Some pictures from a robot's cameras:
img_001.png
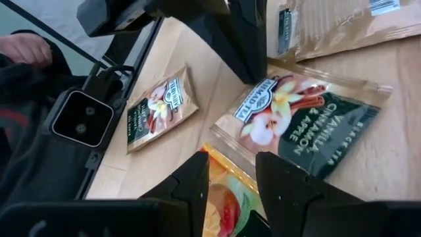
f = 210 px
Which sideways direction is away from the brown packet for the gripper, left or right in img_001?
Left.
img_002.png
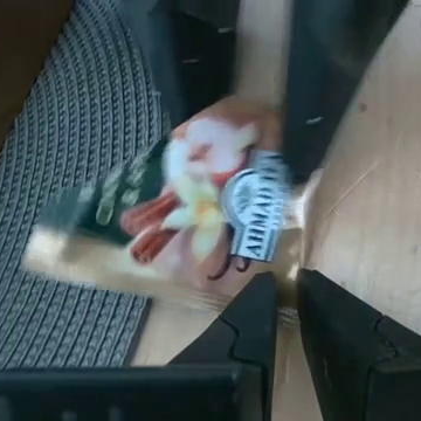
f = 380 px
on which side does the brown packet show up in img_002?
Left.
